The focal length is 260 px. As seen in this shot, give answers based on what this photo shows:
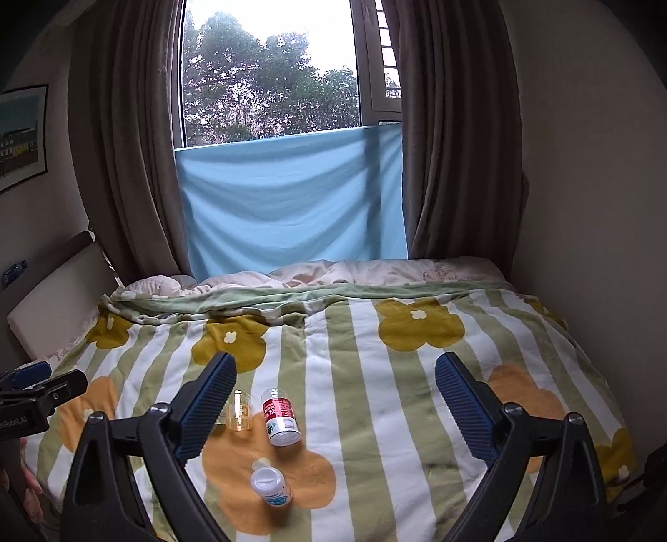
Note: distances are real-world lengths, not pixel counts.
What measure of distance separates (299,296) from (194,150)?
85.0cm

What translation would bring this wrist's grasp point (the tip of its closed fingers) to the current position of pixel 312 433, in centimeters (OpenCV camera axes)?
(-4.7, 27.1, 34.0)

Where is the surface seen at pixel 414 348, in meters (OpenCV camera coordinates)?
(0.204, 0.160, 0.614)

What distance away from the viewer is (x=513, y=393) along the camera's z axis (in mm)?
462

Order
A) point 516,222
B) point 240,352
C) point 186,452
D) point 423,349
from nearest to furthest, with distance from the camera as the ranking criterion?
1. point 186,452
2. point 423,349
3. point 240,352
4. point 516,222

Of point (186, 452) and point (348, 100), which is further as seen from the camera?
point (348, 100)

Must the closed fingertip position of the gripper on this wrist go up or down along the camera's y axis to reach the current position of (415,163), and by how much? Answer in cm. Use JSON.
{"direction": "up", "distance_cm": 51.6}

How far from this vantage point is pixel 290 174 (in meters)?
1.049

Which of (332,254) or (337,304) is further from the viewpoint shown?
(332,254)

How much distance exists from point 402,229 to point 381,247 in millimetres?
137

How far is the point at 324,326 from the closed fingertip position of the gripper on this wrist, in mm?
610

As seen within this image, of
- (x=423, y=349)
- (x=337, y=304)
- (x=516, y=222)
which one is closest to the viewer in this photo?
(x=423, y=349)

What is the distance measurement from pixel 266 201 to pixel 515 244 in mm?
1170

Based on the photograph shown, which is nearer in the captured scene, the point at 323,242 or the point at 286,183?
the point at 286,183

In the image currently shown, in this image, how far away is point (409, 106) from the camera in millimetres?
781

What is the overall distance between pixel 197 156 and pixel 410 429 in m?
1.285

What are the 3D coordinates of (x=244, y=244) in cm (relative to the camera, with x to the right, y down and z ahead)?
(-43.4, -19.5, 118.6)

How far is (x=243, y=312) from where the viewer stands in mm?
773

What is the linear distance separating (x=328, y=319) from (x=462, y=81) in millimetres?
1034

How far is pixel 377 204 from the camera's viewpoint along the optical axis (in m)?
1.148

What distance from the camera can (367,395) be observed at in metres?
0.540

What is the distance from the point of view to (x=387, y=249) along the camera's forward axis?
4.136ft

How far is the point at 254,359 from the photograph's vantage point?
2.137ft

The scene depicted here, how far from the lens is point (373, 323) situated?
0.695 meters

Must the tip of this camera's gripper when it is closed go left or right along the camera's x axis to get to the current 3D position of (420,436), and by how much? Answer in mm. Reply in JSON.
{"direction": "right", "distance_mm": 176}

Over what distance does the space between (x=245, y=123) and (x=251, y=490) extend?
4.237 feet

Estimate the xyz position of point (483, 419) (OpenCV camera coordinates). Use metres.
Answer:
(0.051, 0.046, 0.068)
